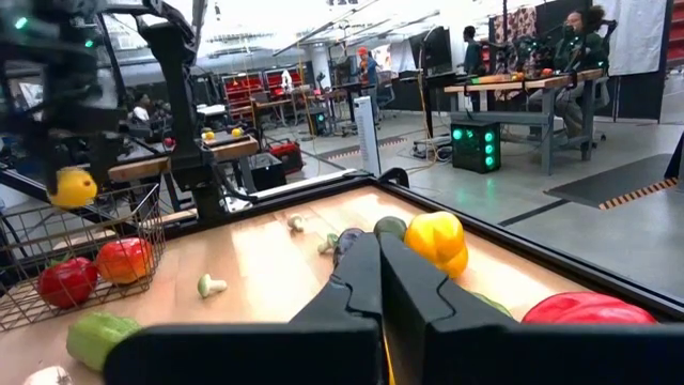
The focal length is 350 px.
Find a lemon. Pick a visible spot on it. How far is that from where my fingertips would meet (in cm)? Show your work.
Where the fingertips would meet: at (374, 253), depth ≈ 10.9 cm
Lemon: at (73, 187), depth ≈ 45.1 cm
Ahead = object depth - fingertip depth = 45.1 - 10.9 = 34.2 cm
Right of the fingertips ≈ -36.0 cm
Down from the fingertips ≈ -2.6 cm
Straight-line distance = sqrt(ahead^2 + right^2 + down^2) = sqrt(34.2^2 + (-36.0)^2 + (-2.6)^2) = 49.7 cm
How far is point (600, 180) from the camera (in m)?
2.964
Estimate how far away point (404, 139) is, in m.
4.947
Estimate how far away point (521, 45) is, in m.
3.183
